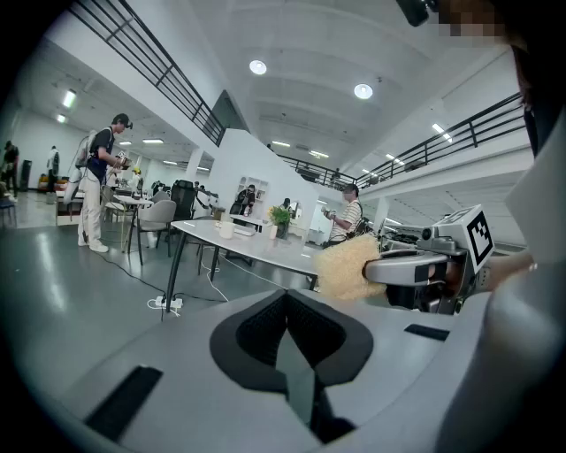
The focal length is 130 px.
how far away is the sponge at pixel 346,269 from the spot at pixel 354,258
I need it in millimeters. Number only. 16
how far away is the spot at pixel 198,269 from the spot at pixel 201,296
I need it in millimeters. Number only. 459
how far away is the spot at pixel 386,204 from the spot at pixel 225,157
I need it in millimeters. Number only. 5228
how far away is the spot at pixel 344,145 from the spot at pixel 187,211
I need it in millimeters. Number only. 6231
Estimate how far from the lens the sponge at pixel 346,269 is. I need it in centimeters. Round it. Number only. 15
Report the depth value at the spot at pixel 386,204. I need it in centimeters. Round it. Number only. 330
